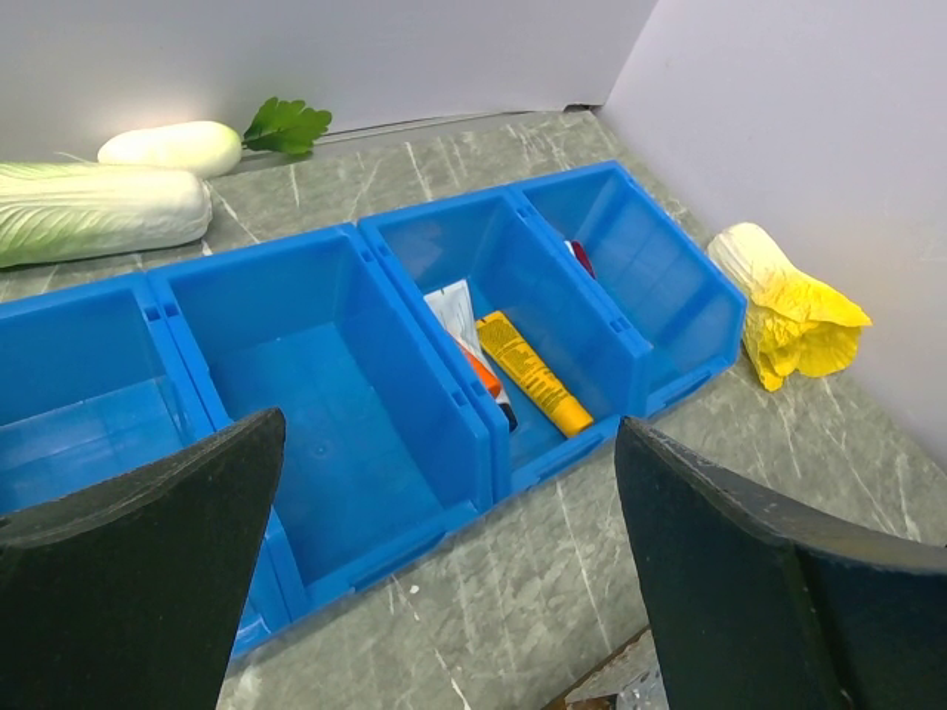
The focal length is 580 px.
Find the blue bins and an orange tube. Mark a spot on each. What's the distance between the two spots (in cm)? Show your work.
Blue bins: pixel (341, 372), depth ≈ 50.4 cm
Orange tube: pixel (533, 373), depth ≈ 53.3 cm
Offset in the image plane ≈ 17.0 cm
Depth offset = 53.3 − 50.4 = 2.9 cm
Total distance = √(offset in the image plane² + depth offset²) = √(17.0² + 2.9²) = 17.2 cm
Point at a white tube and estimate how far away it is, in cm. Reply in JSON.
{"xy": [456, 314], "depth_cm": 54.6}
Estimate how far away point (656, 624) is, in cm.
11.5
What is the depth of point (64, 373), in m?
0.395
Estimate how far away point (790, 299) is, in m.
0.611
